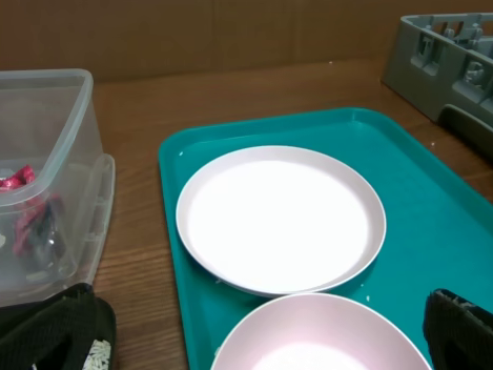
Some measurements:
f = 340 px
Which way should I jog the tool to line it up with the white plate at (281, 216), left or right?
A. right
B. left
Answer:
A
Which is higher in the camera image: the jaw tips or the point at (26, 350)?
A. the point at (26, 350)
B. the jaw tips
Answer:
B
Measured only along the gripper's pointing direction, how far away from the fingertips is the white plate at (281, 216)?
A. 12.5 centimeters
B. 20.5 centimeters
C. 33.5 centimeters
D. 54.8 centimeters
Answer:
B
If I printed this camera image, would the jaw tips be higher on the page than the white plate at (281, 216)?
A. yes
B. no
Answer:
B
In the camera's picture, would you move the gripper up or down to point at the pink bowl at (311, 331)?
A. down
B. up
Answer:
A
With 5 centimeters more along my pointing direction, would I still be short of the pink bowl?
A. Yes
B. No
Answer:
A
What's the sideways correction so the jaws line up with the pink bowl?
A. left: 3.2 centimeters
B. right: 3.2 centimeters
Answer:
B
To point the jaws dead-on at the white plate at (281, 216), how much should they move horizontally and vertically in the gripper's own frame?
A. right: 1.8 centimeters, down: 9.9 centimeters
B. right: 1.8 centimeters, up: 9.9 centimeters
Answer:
A
